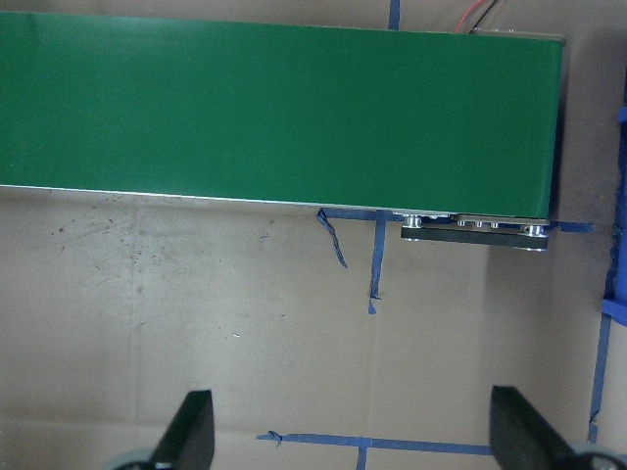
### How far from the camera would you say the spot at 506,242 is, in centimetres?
39.6

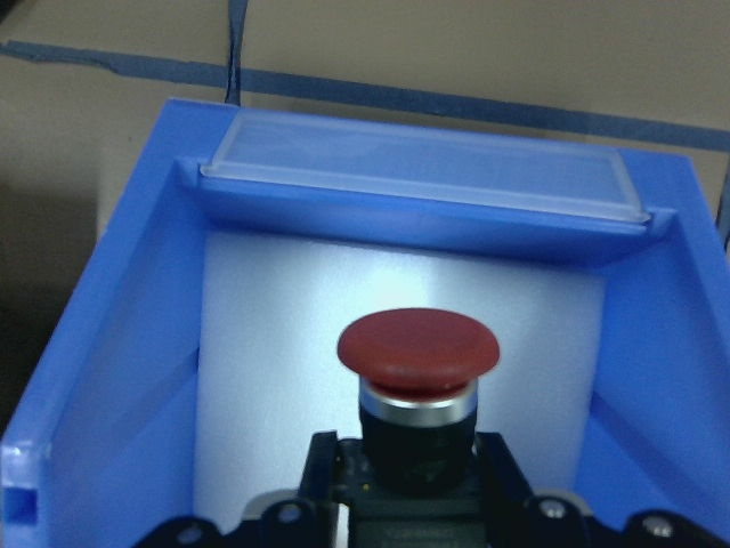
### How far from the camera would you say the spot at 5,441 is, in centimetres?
12.5

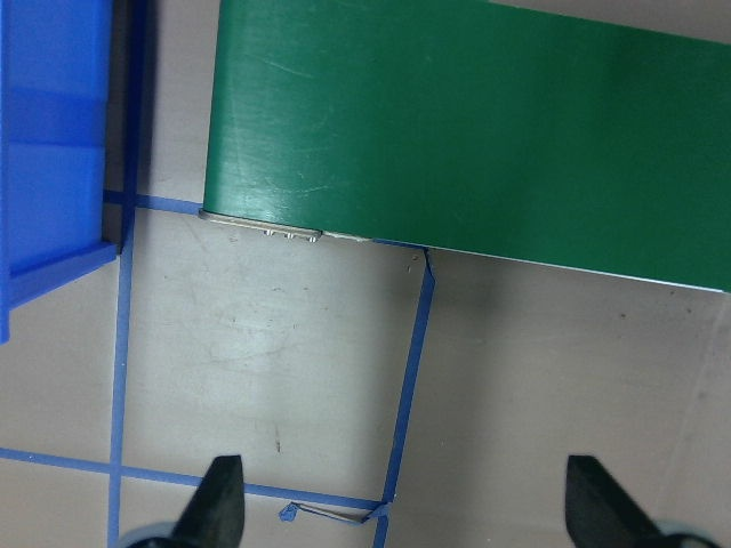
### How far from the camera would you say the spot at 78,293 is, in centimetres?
42.7

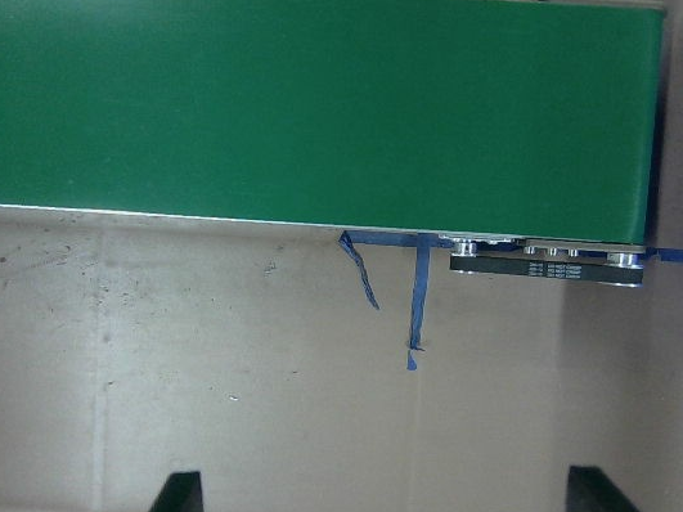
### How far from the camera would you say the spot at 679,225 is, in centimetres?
45.8

